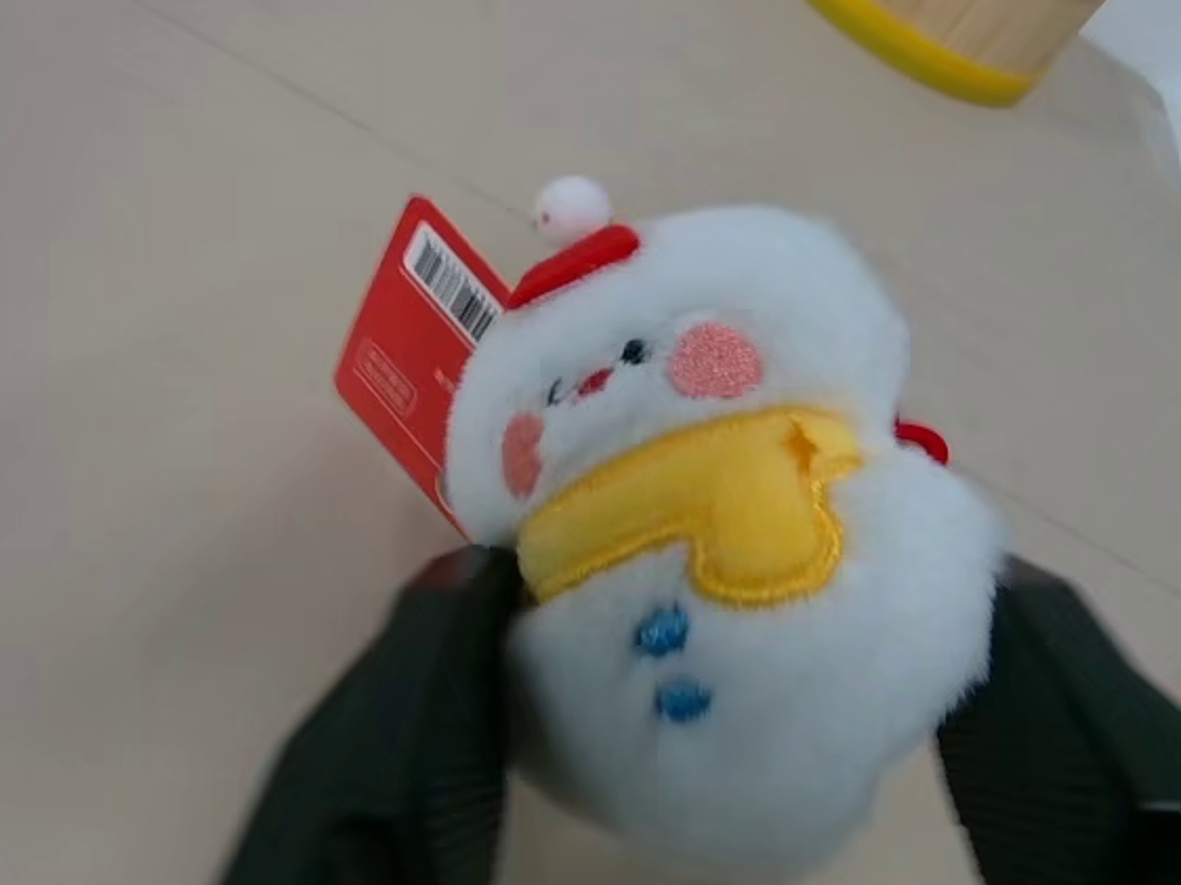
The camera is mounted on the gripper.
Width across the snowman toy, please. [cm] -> In reality, the snowman toy is 5.9 cm wide.
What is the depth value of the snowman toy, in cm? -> The snowman toy has a depth from the camera of 7.2 cm.
